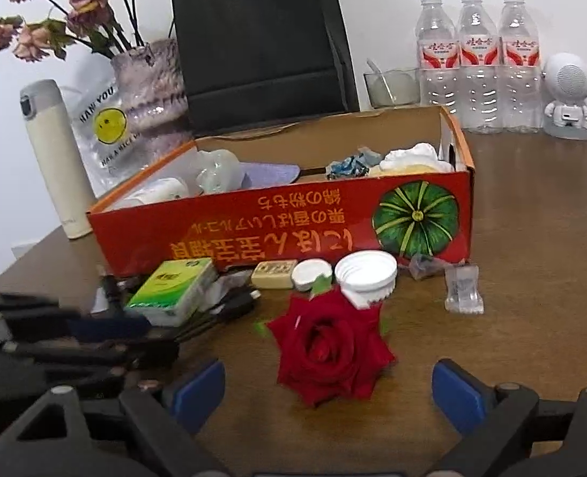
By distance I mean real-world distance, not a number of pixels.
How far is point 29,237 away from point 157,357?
121.3cm

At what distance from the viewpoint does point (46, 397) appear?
76 millimetres

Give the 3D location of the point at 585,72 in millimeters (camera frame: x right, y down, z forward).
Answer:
(414, -255, 429)

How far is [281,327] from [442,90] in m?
0.499

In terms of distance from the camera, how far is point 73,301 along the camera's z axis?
349mm

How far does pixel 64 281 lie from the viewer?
402 mm

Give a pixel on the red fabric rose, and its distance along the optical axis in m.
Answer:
[331, 350], 0.173 m

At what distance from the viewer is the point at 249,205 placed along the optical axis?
11.18 inches

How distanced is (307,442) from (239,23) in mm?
558

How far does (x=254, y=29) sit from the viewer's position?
52.7cm

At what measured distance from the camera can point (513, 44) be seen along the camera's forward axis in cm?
46.5

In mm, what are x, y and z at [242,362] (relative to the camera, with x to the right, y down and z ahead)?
(-31, 73, 228)

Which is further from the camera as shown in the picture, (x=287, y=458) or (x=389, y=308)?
(x=389, y=308)

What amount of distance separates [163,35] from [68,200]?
378mm

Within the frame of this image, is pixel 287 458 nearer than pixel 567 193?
Yes

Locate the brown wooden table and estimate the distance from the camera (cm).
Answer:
(570, 312), 19.5 cm

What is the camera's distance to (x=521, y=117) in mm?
532

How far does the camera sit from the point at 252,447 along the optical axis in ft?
0.564
